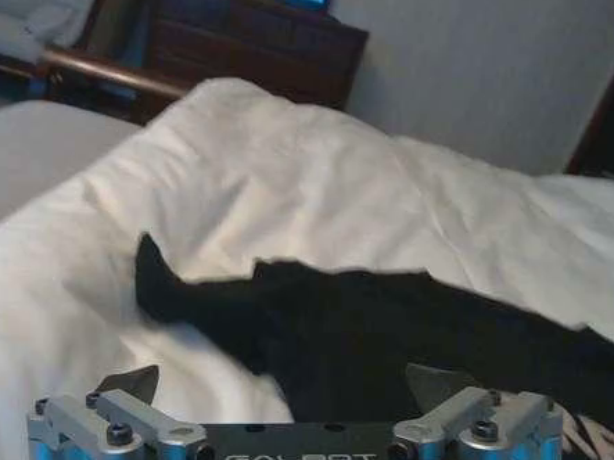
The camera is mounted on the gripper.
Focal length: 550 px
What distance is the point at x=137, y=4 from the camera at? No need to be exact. It's about 293 cm away.
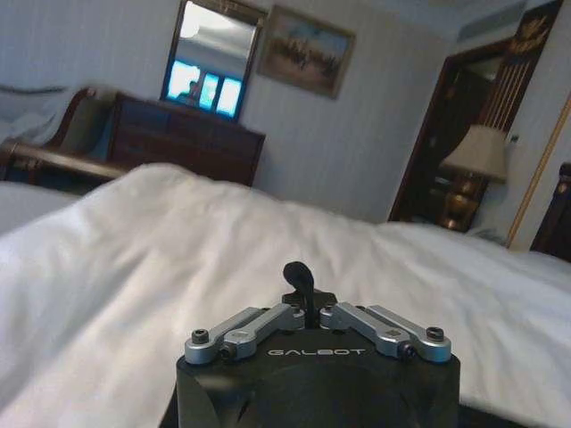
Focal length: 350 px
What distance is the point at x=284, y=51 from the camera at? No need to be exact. It's about 315 cm away.
